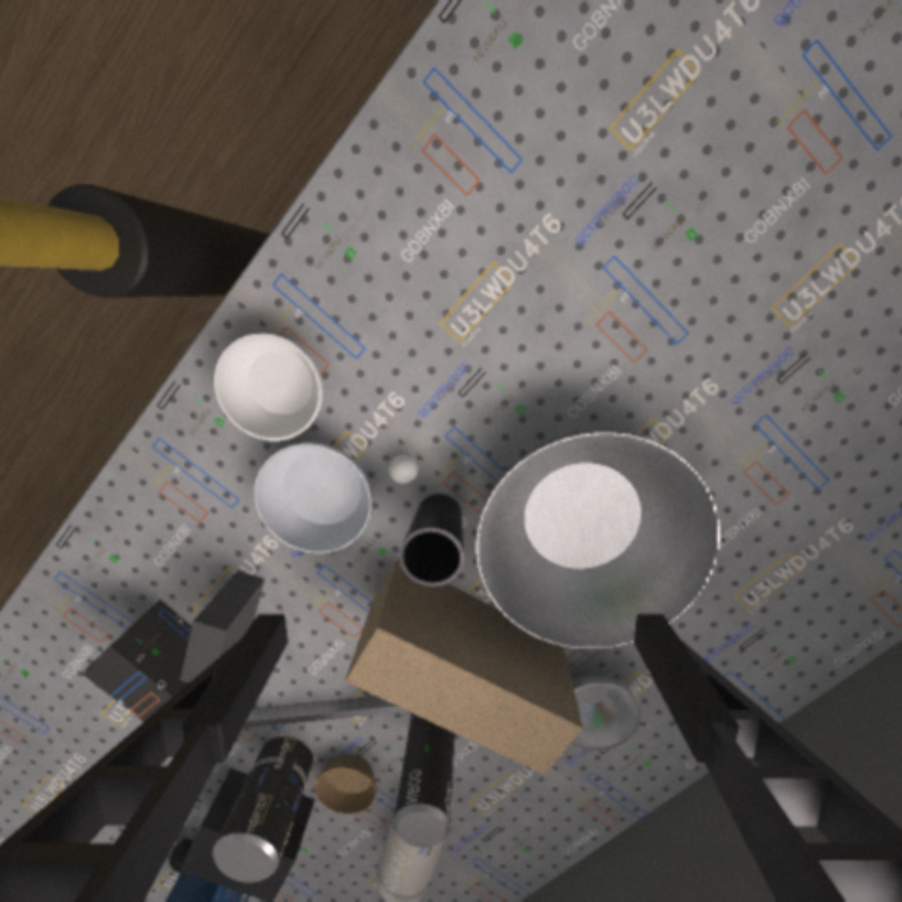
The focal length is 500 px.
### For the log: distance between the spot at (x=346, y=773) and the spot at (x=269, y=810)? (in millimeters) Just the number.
112

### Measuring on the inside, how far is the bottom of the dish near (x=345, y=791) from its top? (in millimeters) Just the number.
21

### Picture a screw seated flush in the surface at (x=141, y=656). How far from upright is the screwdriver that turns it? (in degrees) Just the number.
89

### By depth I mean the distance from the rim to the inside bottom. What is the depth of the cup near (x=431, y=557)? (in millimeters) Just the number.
85

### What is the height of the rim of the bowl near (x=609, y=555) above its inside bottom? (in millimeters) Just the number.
64

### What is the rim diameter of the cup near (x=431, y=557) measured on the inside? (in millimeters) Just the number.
50

